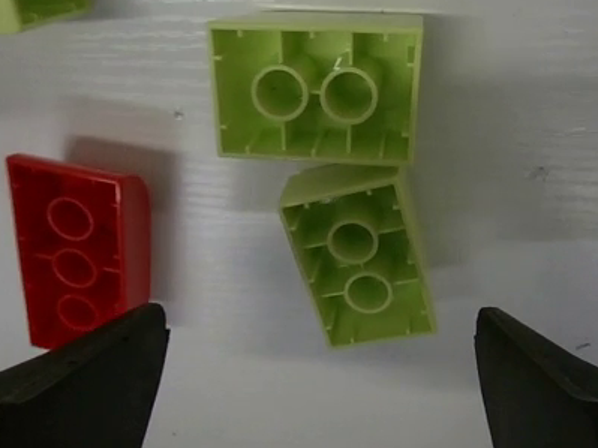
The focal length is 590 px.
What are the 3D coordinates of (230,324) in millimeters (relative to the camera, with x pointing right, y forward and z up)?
(-23, 197, -34)

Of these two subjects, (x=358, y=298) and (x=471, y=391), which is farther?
(x=471, y=391)

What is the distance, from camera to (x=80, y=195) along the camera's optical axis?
0.16m

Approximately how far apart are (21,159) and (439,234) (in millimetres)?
114

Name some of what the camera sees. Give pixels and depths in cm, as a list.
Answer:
- red brick (78,264): 17.2 cm

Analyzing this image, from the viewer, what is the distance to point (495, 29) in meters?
0.14

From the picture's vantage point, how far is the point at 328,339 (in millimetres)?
162

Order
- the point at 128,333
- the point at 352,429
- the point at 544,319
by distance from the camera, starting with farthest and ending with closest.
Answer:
the point at 352,429 > the point at 544,319 > the point at 128,333

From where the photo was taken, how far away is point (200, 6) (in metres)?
0.15

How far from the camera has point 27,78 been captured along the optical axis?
169 mm

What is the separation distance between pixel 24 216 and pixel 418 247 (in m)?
0.11

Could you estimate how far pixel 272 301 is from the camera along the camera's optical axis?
190mm

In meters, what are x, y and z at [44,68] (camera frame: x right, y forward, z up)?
(-0.069, 0.166, 0.042)

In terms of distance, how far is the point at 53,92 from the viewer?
0.17 metres

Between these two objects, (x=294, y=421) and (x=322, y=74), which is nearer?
(x=322, y=74)

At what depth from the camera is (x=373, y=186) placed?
5.51 inches

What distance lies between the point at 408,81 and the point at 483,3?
0.093ft

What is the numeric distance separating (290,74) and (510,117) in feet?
0.19
